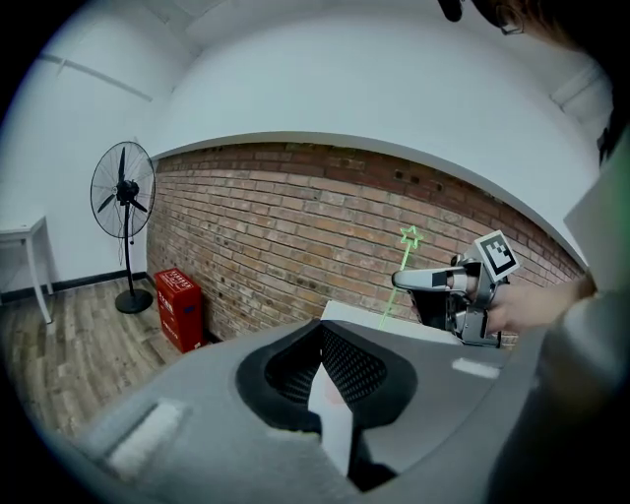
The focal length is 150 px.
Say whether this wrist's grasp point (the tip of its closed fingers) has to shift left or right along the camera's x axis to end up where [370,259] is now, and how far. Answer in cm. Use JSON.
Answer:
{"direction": "right", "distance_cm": 22.5}

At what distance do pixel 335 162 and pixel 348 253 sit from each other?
1.376 feet

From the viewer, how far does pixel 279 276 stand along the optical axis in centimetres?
73.0

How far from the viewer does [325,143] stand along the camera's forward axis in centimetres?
57.2

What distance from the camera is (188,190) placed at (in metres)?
0.889

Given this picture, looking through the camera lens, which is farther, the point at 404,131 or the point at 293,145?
the point at 293,145

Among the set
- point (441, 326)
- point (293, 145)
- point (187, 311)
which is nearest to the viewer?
point (441, 326)

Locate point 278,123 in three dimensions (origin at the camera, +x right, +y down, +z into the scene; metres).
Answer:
(-0.168, -0.557, 0.526)

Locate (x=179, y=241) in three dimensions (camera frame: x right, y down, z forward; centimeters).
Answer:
(-110.2, -6.9, 94.9)

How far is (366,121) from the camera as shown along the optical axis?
44.3 centimetres

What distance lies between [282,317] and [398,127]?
3.318 ft

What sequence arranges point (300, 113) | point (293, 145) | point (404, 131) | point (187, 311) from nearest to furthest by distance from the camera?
point (404, 131) < point (300, 113) < point (293, 145) < point (187, 311)

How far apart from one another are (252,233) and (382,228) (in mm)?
639

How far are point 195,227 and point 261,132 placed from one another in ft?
2.585

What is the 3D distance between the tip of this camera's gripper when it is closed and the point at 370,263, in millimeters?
557

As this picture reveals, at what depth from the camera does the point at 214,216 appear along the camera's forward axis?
32.35 inches

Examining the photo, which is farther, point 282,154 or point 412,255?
point 282,154

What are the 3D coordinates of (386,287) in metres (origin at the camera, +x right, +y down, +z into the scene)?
(0.308, 0.167, 0.609)

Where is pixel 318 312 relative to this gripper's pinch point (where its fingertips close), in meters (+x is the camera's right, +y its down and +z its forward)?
(0.002, 0.252, 0.584)

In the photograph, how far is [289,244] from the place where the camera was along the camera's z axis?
0.703 metres

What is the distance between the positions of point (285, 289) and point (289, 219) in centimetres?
35.2

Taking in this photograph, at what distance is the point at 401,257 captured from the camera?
0.586m

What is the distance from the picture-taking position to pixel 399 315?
1.973 ft

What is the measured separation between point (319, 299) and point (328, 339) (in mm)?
619

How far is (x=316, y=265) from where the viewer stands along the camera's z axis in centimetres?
67.8

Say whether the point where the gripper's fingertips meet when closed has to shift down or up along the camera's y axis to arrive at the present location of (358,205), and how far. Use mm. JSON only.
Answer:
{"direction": "up", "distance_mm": 248}
